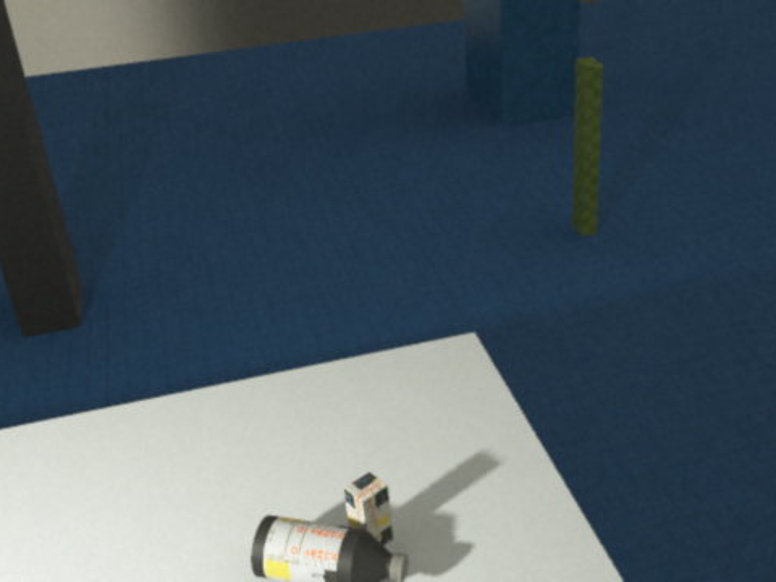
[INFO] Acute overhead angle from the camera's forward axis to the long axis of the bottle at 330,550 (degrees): 70 deg
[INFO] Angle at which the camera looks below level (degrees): 31 deg
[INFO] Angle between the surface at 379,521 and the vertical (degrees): 0 deg
